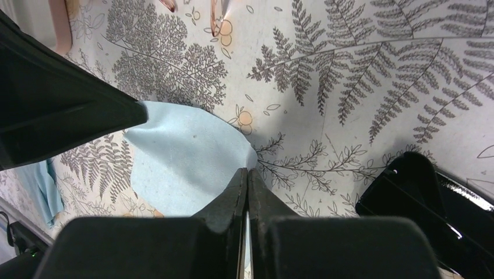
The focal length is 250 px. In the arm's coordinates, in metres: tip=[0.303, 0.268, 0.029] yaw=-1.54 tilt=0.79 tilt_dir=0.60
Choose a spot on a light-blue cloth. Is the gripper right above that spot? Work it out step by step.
Light-blue cloth: at (35, 174)
Going straight down, the gripper lands at: (266, 161)
Offset right in the picture ~ -0.343 m
Offset up in the picture ~ -0.065 m
Picture right, in the arm's axes = (cos(yaw), sin(yaw)) = (cos(-1.54), sin(-1.54)) = (0.031, -1.000)
Picture up, in the arm's axes = (-sin(yaw), cos(yaw)) = (1.000, 0.031)
Move = offset right * picture right + offset up * picture up = -0.343 * (0.031, -1.000) + (-0.065) * (1.000, 0.031) = (-0.076, 0.341) m
New position = tip + move = (0.303, 0.268) + (-0.076, 0.341) = (0.227, 0.609) m
Length of the move = sqrt((-0.076)**2 + 0.341**2) = 0.349 m
Lined up (within 0.02 m)? 0.349 >= 0.02, so no
